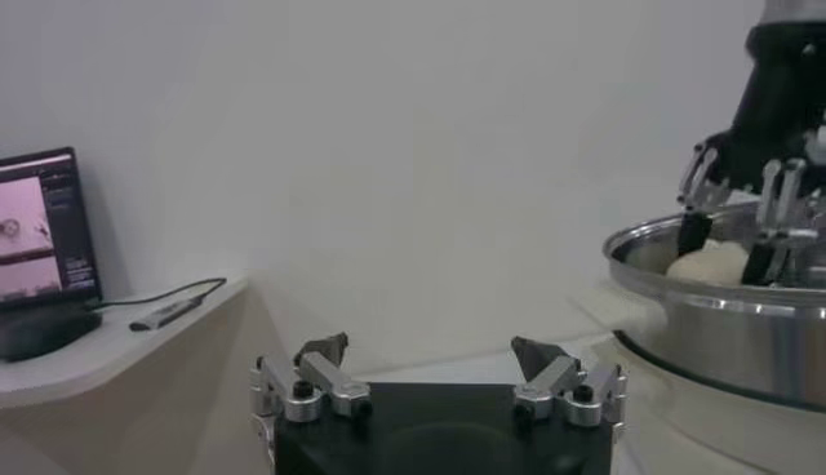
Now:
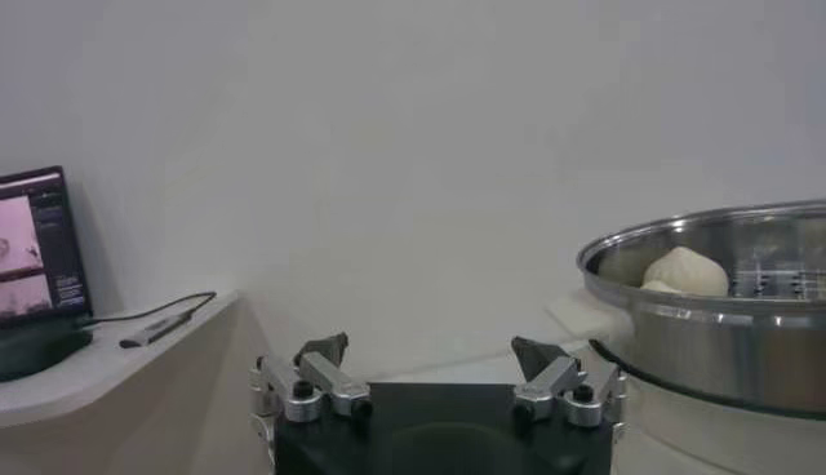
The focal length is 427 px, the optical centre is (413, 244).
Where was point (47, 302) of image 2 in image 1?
[56, 284]
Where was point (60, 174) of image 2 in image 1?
[71, 156]
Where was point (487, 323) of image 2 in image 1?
[499, 315]
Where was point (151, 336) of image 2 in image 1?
[161, 320]
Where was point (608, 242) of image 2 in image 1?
[635, 232]
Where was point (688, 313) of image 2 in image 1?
[723, 303]
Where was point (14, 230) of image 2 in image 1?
[25, 211]
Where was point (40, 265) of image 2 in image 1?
[51, 246]
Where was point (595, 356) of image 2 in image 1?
[618, 350]
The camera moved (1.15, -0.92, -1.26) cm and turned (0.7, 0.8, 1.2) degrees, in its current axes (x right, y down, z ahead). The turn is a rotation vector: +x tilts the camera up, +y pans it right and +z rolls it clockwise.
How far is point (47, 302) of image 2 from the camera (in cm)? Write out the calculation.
Same point in image 1: (56, 284)
Lens distortion: small
Corrected for the turn = (56, 284) rotated by (-0.7, -0.8, -1.2) degrees = (46, 297)
Parallax in y = 297 - 302 = -5 px, too small to triangulate
Depth ≈ 67.4 cm
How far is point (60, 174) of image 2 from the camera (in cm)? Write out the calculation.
Same point in image 1: (71, 156)
Lens distortion: small
Corrected for the turn = (71, 156) rotated by (-0.7, -0.8, -1.2) degrees = (60, 168)
Parallax in y = 168 - 174 = -6 px, too small to triangulate
Depth ≈ 67.8 cm
